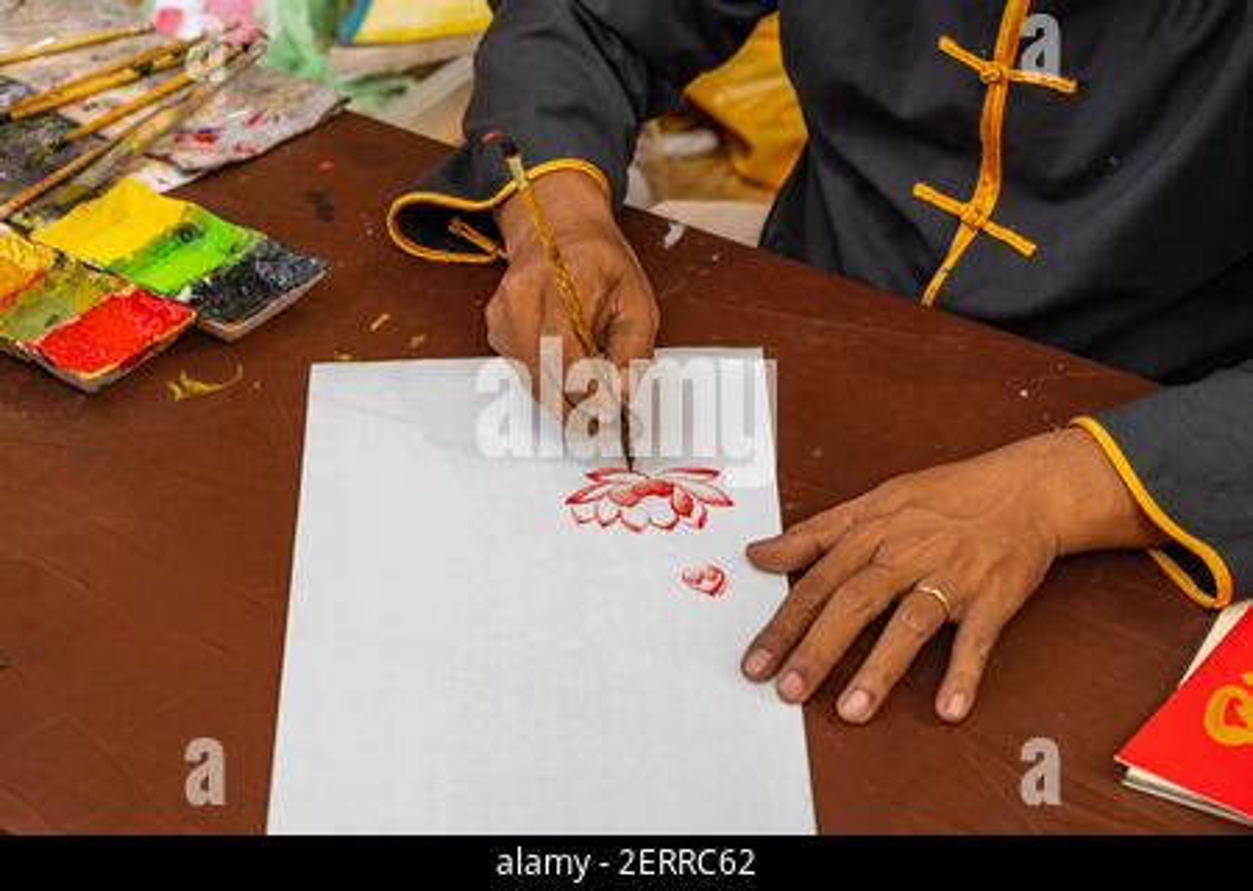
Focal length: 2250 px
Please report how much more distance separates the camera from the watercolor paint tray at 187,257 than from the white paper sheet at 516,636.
15.2 cm.
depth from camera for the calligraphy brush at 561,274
100.6 cm.
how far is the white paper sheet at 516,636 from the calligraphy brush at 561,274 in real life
18.3 cm.
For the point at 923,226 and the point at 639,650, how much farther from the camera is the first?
19.7 cm.
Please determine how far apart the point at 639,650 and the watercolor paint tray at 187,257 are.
31.4 cm.
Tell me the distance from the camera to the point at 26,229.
108.2 cm.
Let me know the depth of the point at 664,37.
115.0 cm.
